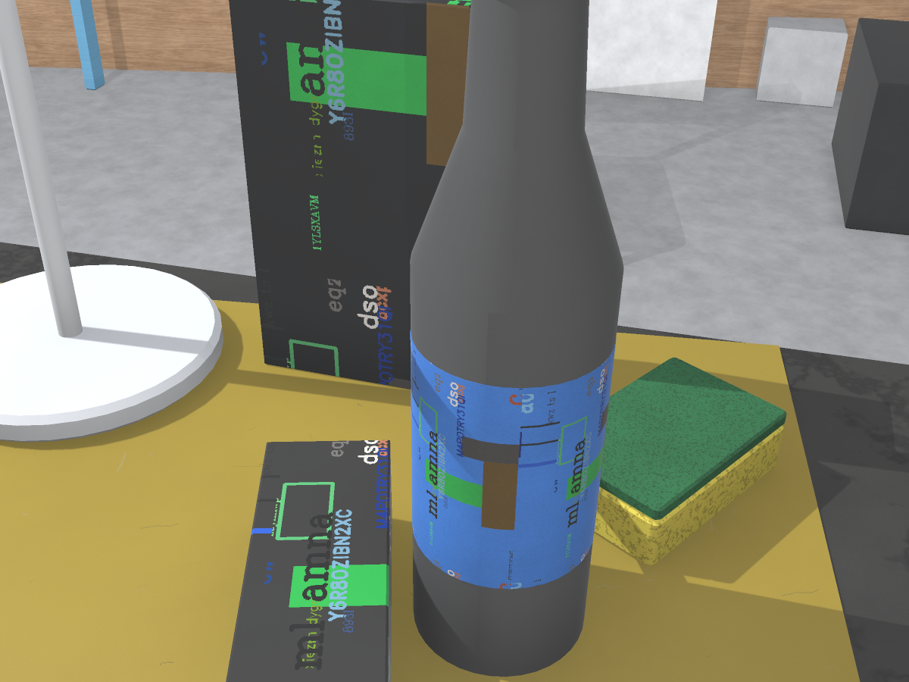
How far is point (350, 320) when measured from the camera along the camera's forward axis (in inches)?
18.52

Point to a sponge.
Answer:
(679,455)

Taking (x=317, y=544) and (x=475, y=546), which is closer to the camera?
(x=475, y=546)

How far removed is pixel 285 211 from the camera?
0.45 metres

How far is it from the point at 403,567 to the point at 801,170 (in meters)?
2.48

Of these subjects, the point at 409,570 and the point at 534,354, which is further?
the point at 409,570

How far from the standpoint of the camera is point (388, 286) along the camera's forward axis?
1.494ft

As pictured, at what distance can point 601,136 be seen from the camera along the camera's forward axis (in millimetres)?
2819

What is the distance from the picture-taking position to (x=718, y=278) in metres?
2.15

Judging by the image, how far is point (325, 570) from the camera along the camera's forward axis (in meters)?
0.33

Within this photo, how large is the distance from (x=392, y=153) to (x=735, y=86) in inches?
116.53

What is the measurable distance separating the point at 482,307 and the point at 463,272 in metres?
0.01

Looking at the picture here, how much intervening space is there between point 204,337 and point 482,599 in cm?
22.3

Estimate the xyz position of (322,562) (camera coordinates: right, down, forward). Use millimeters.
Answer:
(-42, 70, 333)

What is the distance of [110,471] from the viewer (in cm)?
43.0

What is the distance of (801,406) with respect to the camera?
1.565 ft

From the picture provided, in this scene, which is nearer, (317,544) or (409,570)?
(317,544)

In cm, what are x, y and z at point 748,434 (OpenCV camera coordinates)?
(11.4, 3.6, 40.9)
